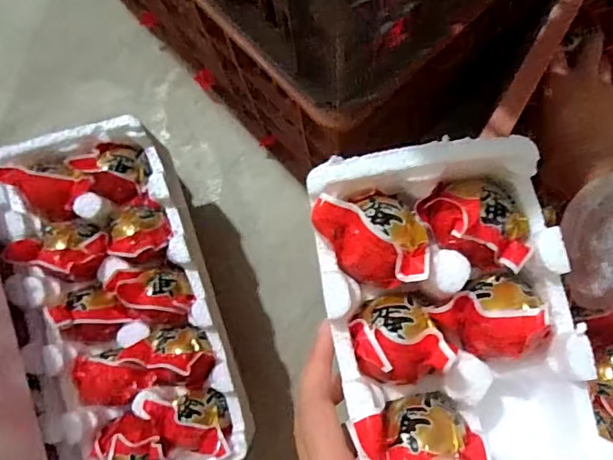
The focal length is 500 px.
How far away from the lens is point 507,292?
0.780 feet

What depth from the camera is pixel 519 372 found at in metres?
0.28

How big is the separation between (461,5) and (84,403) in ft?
1.33

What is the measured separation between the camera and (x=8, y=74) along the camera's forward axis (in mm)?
623

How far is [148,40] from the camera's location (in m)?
0.62

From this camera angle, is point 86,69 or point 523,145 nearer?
point 523,145

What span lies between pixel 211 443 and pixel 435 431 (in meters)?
0.23

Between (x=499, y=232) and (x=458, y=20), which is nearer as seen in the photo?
(x=499, y=232)

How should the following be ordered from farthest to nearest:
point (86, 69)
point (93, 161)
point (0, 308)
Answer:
point (86, 69), point (93, 161), point (0, 308)

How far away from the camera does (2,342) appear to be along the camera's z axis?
1.228 ft

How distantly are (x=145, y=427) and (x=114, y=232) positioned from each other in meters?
0.16

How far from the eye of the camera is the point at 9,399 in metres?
0.36

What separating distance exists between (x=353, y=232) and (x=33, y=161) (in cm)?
31.2

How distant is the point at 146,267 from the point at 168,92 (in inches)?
9.85

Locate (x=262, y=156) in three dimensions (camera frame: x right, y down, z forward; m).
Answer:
(-0.046, -0.082, 0.591)

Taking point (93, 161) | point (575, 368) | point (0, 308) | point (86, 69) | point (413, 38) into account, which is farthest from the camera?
point (86, 69)

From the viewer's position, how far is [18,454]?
0.35 metres

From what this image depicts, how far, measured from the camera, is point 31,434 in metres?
0.37

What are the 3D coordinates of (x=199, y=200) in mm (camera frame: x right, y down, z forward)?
(-115, -31, 586)

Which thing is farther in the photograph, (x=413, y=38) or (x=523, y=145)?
(x=413, y=38)

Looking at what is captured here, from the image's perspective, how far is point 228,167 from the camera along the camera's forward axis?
585 mm

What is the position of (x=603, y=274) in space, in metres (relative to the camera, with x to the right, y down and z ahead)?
(0.224, 0.033, 0.348)

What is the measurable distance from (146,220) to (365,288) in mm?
236
